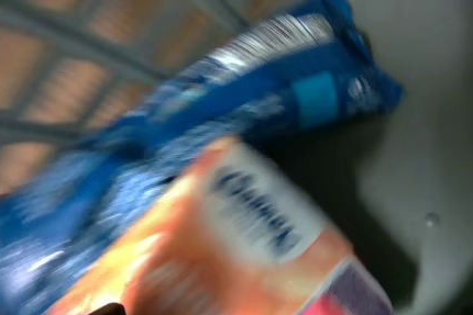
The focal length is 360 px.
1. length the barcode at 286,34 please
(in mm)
44
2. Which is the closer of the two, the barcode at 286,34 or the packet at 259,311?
packet
